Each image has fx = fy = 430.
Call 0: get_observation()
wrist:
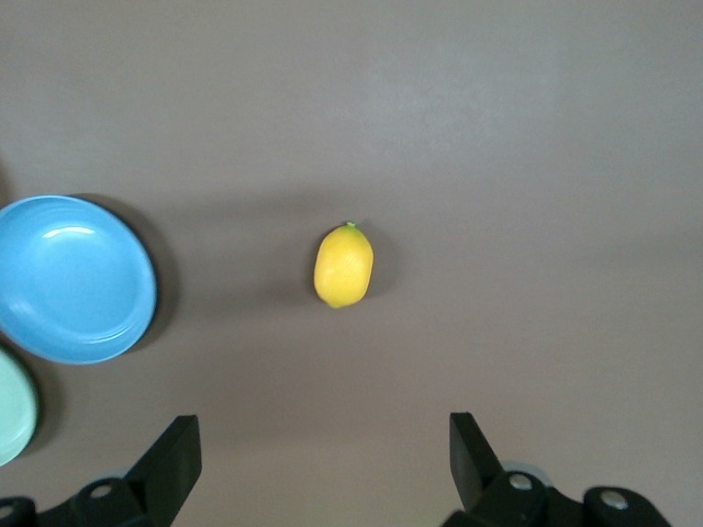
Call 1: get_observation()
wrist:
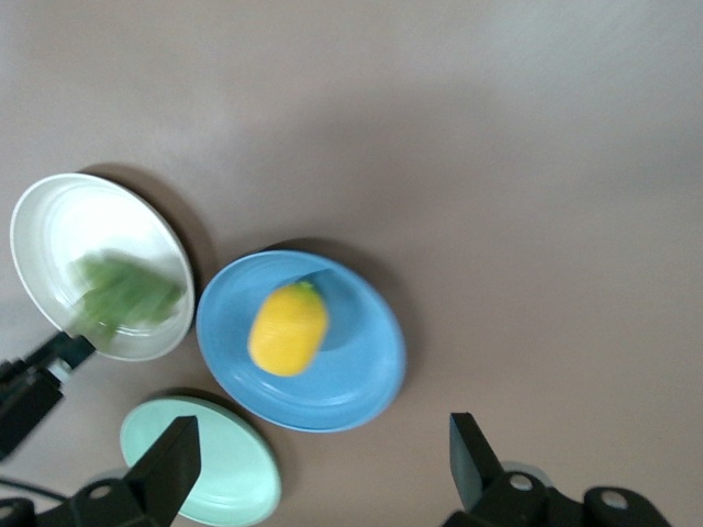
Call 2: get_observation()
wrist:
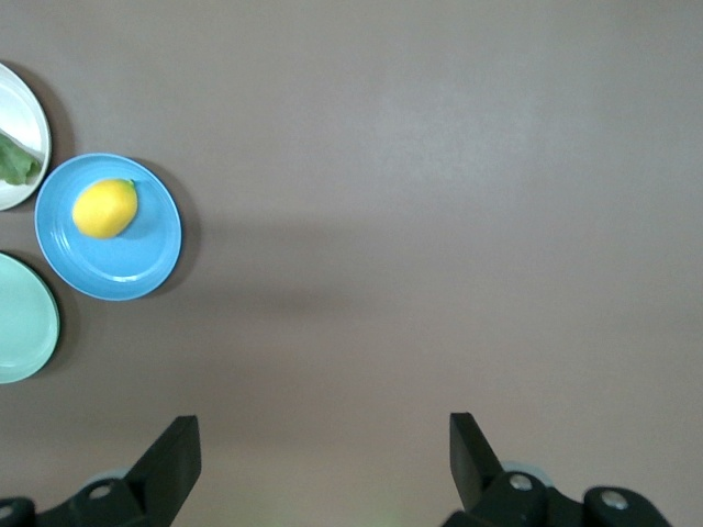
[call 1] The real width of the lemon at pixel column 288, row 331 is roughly 5.8 centimeters.
